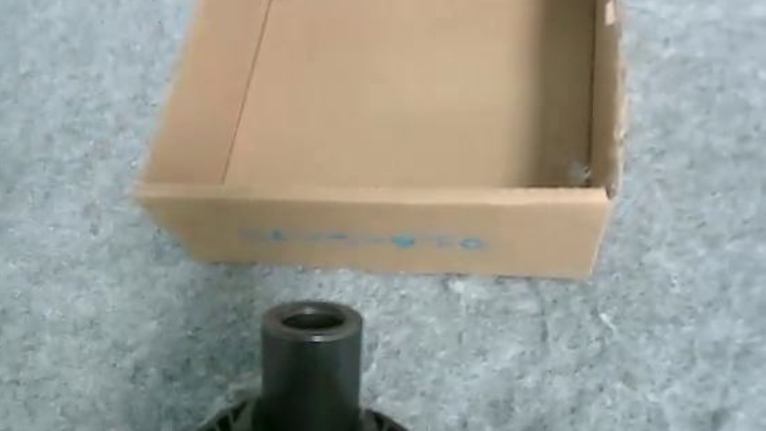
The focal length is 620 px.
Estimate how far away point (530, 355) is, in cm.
20.7
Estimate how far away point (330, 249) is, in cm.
22.2
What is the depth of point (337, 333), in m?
0.116
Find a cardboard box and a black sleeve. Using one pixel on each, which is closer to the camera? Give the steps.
Cardboard box: at (381, 230), depth ≈ 20.2 cm
Black sleeve: at (310, 366), depth ≈ 11.6 cm
Depths: 11.6 < 20.2
Answer: black sleeve
